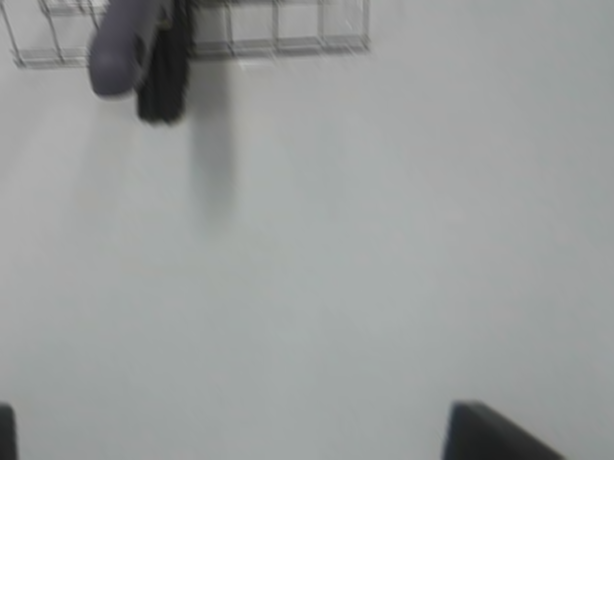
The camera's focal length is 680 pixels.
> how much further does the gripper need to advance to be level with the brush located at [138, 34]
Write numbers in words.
Twenty-eight centimetres.
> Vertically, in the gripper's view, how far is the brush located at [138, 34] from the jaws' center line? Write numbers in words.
Up by six centimetres.
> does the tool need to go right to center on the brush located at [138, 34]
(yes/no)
No.
